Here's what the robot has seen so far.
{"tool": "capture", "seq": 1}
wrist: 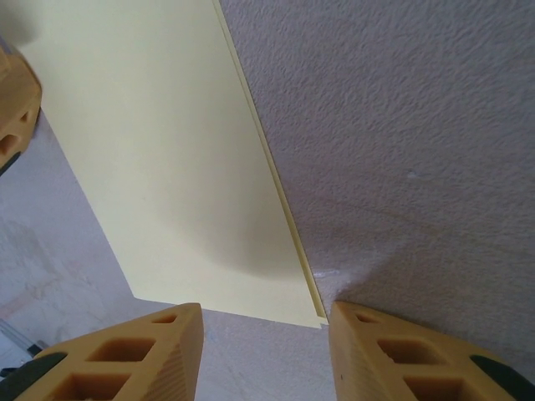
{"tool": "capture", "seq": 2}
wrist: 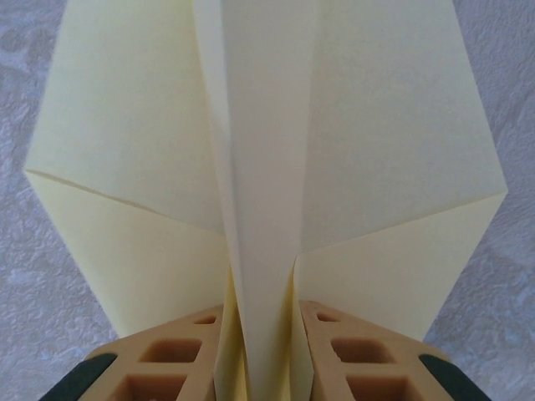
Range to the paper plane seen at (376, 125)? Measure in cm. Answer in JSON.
{"result_cm": 9.1}
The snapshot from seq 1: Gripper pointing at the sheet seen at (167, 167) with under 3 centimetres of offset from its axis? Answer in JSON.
{"result": false}
